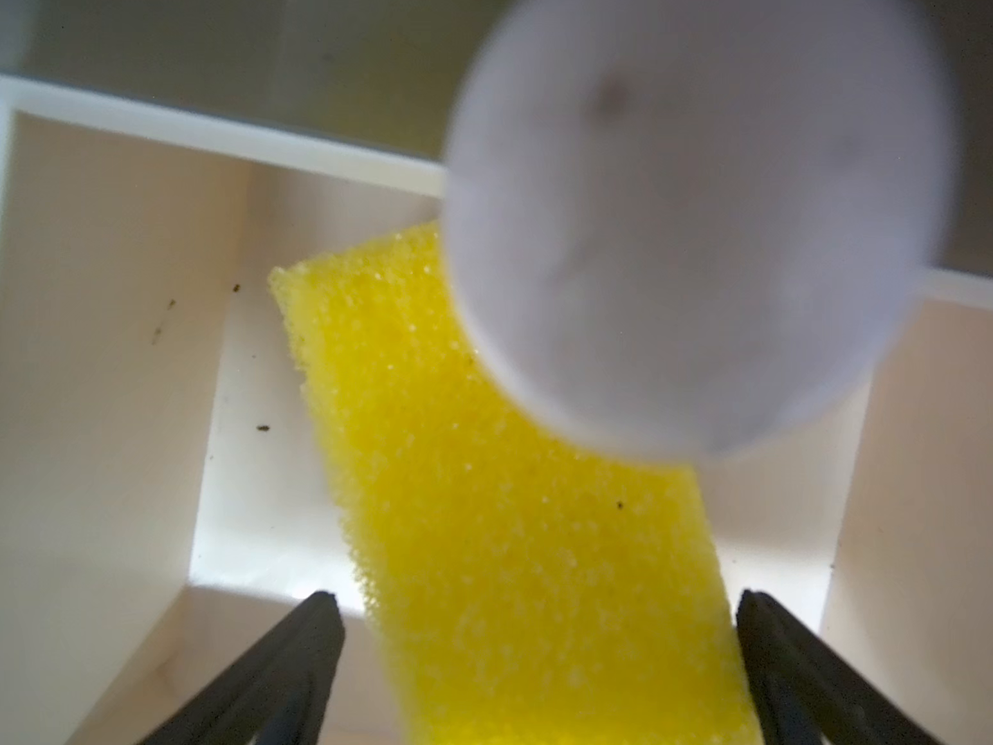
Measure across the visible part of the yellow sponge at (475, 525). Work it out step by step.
True span: about 6.0 cm
Edge pixels: (356, 561), (670, 468)
Apparent span = sqrt((670 - 356)^2 + (561 - 468)^2) = 327 px
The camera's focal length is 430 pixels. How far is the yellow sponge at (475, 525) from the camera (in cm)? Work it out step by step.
Depth = focal length * true span / apparent span = 430 * 6.0 / 327 = 7.9 cm
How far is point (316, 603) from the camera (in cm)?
8.7
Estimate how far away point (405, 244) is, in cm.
7.8
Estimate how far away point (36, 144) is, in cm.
7.2
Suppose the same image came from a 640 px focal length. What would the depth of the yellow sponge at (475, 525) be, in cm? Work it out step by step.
Depth = focal length * true span / apparent span = 640 * 6.0 / 327 = 11.7 cm
